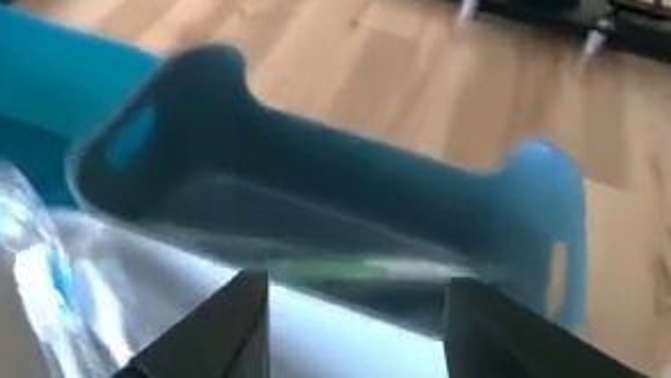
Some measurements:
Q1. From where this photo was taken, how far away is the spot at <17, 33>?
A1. 39.5 cm

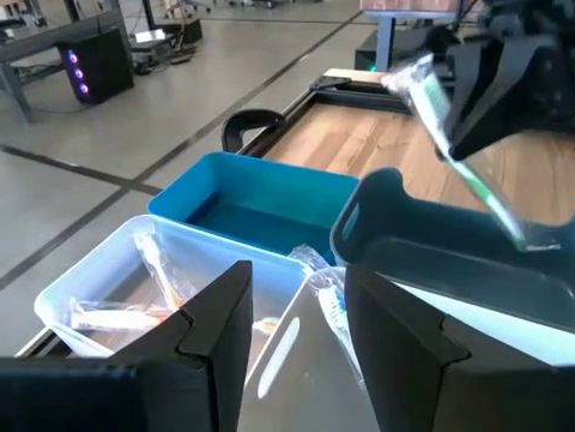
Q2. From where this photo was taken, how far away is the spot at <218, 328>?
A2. 6.7 cm

